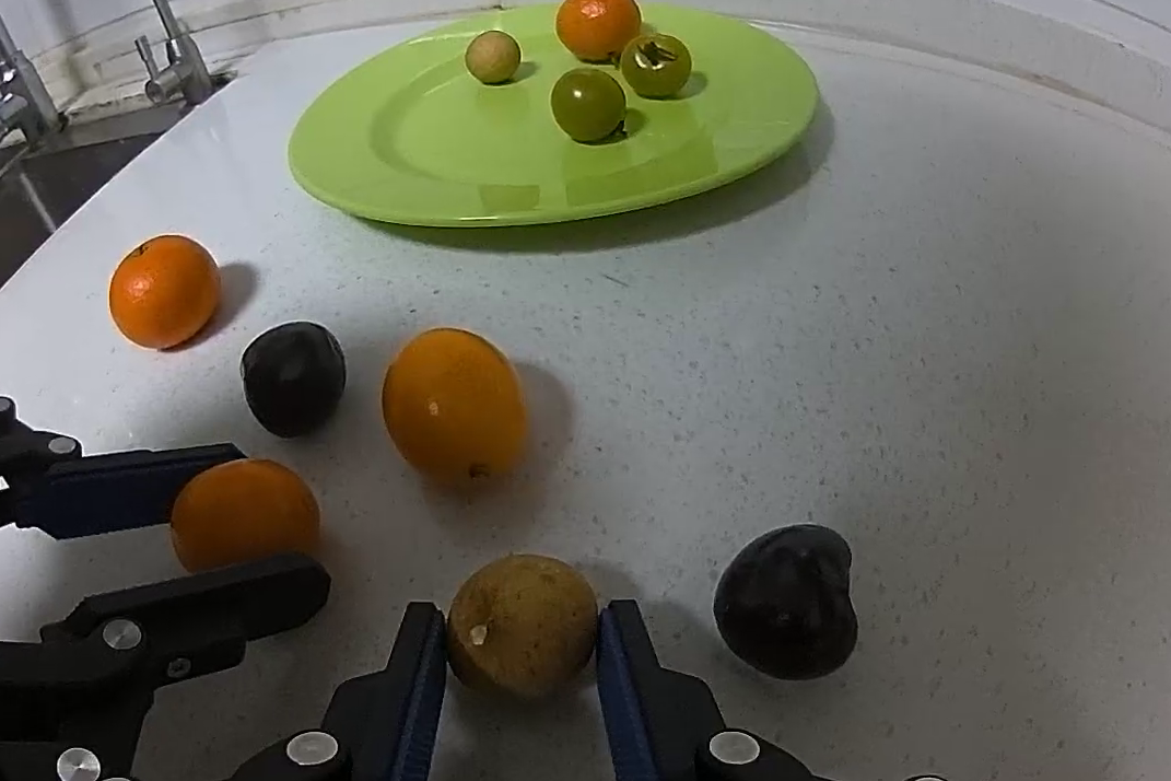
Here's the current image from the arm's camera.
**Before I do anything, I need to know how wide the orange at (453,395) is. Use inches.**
Approximately 1.2 inches.

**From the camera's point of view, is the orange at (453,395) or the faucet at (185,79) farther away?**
The faucet.

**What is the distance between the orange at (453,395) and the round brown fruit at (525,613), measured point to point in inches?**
Approximately 2.0 inches.

